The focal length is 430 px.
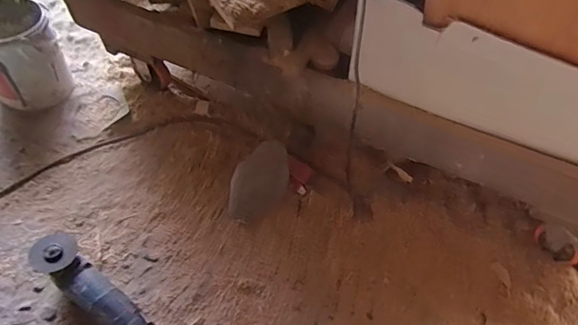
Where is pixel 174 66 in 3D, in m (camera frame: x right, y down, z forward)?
(-0.281, -0.236, 1.141)

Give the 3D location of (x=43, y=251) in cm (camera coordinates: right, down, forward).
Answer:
(-44.3, 16.6, 81.6)

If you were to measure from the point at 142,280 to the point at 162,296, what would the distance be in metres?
0.060

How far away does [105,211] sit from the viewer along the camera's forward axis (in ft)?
3.211

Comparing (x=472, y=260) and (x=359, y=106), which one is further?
(x=472, y=260)

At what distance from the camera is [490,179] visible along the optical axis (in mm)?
777

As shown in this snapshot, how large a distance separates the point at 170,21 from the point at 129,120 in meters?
0.264

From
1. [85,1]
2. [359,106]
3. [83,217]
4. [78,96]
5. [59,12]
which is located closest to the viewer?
[359,106]

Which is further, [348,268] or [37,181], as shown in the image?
[37,181]

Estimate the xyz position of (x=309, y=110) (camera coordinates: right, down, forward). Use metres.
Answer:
(0.047, -0.105, 0.913)

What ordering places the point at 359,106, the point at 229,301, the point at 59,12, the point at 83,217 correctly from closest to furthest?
1. the point at 359,106
2. the point at 229,301
3. the point at 83,217
4. the point at 59,12

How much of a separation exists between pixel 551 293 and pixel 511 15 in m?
0.552

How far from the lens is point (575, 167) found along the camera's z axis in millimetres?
699

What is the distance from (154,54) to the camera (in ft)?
3.629

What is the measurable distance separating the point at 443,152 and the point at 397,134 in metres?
0.097

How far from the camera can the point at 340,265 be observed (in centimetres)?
86.7

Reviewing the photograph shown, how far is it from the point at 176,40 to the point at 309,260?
0.618 metres

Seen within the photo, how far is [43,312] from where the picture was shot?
0.843 m

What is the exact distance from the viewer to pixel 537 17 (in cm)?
53.8

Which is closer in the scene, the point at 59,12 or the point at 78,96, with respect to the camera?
the point at 78,96

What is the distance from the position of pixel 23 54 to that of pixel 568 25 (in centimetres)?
109.4

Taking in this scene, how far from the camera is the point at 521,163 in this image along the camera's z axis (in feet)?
2.413

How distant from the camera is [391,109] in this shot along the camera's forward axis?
0.753 metres
